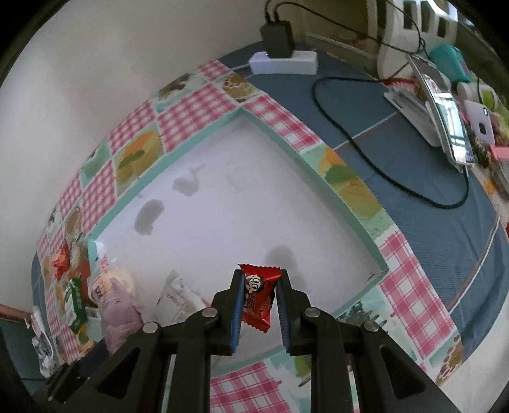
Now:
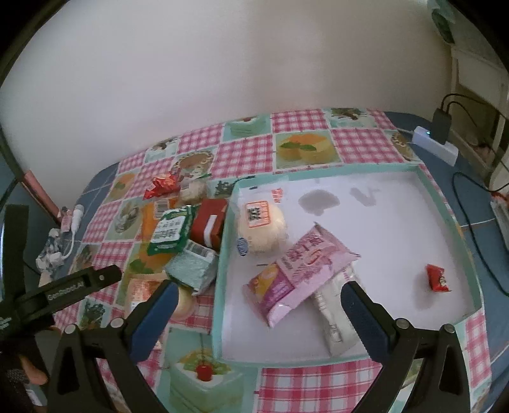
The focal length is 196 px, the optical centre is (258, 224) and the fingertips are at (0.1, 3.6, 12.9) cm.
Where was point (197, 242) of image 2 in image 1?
[89, 305]
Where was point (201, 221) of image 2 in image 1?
[85, 286]
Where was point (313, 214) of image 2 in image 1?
[145, 235]
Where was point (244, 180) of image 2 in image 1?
[95, 229]
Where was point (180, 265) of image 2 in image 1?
[91, 330]
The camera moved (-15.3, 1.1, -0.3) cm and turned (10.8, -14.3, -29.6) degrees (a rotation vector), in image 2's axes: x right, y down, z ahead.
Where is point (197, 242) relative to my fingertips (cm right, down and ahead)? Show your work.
Same point in image 1: (89, 305)
Lens distortion: too large to triangulate
Depth by eye ~ 24.1 cm
Right of the camera ~ -7.7 cm
Down from the camera ~ 2.3 cm
From the fingertips = (right, down, depth) - fingertips = (-7.7, 2.3, 24.1) - (0.1, 3.6, 12.9) = (-7.8, -1.3, 11.2) cm
If I closed now, would that point be between the fingertips? no
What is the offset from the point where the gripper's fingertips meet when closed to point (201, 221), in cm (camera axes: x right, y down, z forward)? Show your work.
Same point in image 1: (85, 286)
Lens distortion: too large to triangulate
Depth by eye ~ 24.8 cm
Right of the camera = (x - centre x) * depth / focal length = (201 - 258) * 24.8 / 196 = -7.2 cm
Down from the camera = (y - centre y) * depth / focal length = (221 - 224) * 24.8 / 196 = -0.4 cm
From the fingertips = (right, down, depth) - fingertips = (-7.2, -0.4, 24.8) - (0.1, 3.6, 12.9) = (-7.3, -4.0, 11.9) cm
If I closed now, would that point be between the fingertips? no
